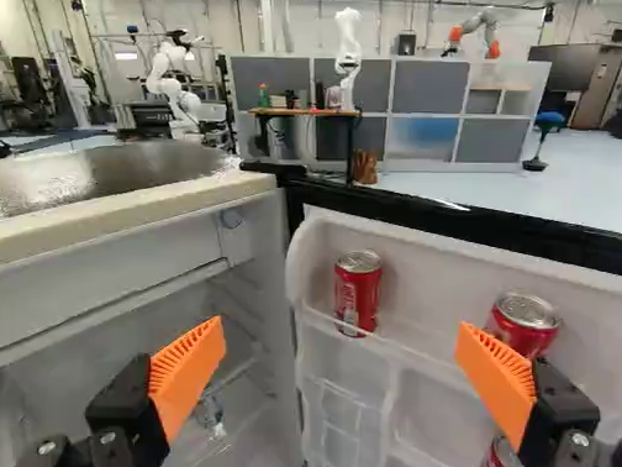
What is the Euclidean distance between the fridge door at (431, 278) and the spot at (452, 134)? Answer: approx. 380 cm
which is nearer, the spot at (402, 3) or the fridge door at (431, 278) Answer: the fridge door at (431, 278)
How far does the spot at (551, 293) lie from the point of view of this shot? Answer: approx. 26 cm
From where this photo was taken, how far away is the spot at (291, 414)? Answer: approx. 65 cm
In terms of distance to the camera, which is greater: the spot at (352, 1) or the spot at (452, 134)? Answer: the spot at (352, 1)
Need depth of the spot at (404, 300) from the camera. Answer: approx. 36 cm
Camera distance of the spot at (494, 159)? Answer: approx. 366 cm
